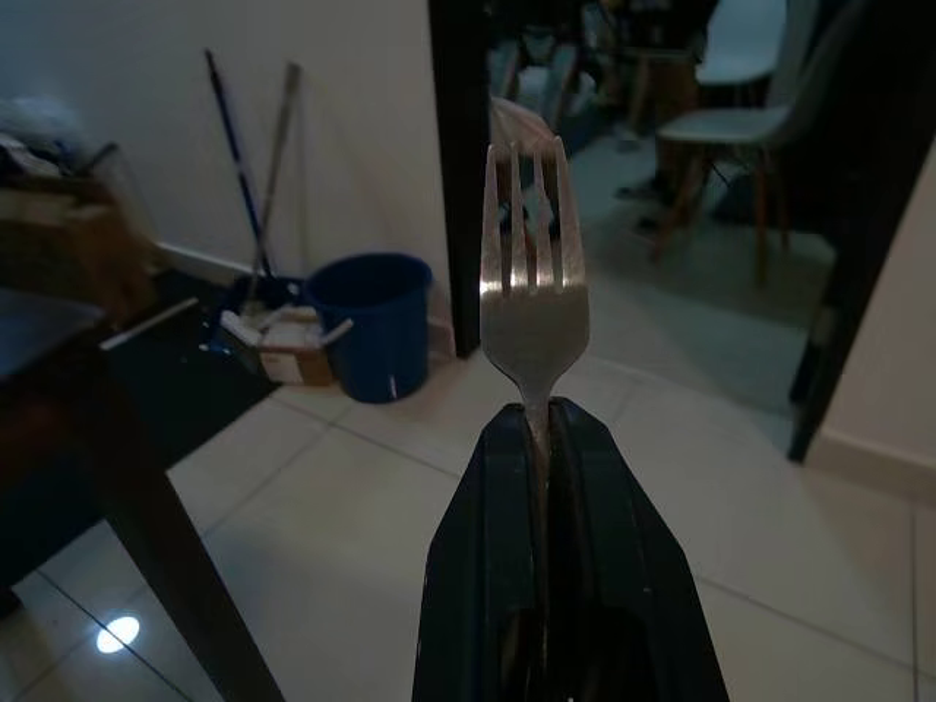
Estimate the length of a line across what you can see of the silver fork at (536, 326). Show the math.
Actual span ≈ 2.1 cm
Edges: (481, 326), (588, 326)
Span in pixels = 588 - 481 = 107 px
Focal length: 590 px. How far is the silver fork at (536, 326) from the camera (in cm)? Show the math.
Depth = focal length · actual span / span in pixels = 590 · 2.1 / 107 = 11.6 cm
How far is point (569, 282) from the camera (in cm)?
12.0
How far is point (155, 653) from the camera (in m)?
0.888
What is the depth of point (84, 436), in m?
0.397
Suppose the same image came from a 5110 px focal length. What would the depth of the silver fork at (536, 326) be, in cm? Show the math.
Depth = focal length · actual span / span in pixels = 5110 · 2.1 / 107 = 100.3 cm
